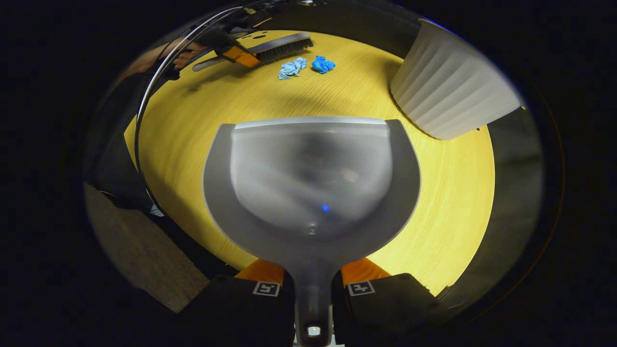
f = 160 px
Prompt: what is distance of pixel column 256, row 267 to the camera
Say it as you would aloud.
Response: Nine centimetres

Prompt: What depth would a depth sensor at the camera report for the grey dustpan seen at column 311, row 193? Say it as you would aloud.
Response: Sixteen centimetres

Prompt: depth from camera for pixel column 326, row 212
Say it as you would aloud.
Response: Fifteen centimetres

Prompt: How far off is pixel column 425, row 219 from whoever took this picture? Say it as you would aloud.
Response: Eighteen centimetres

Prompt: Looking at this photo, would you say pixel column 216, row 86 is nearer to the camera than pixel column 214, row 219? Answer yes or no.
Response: No

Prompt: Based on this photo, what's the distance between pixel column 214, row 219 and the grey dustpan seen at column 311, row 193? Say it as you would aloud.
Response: Ten centimetres

